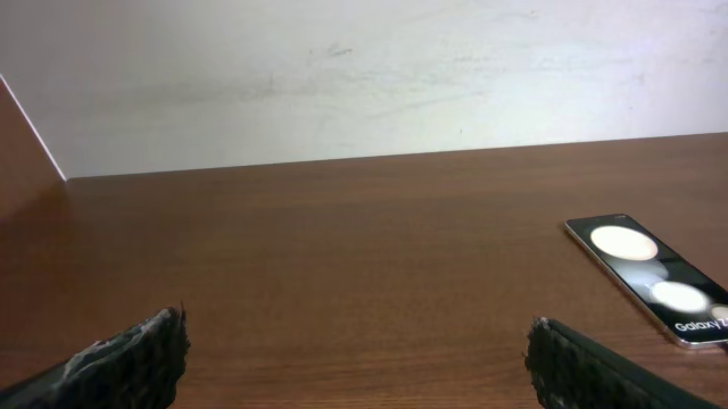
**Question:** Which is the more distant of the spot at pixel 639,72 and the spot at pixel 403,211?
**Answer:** The spot at pixel 639,72, I'd say.

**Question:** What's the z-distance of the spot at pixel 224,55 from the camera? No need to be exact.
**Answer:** 0.54 meters from the camera.

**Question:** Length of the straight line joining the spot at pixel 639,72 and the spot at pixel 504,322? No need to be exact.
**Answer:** Best guess: 0.49 meters.

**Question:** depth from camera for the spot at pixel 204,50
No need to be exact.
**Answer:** Around 0.54 meters.

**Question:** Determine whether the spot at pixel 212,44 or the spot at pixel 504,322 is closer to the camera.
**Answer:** That would be the spot at pixel 504,322.

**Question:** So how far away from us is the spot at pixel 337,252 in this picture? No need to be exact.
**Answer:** It's roughly 0.41 meters from the lens.

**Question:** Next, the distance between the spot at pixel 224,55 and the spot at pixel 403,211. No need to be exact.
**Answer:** About 0.35 meters.

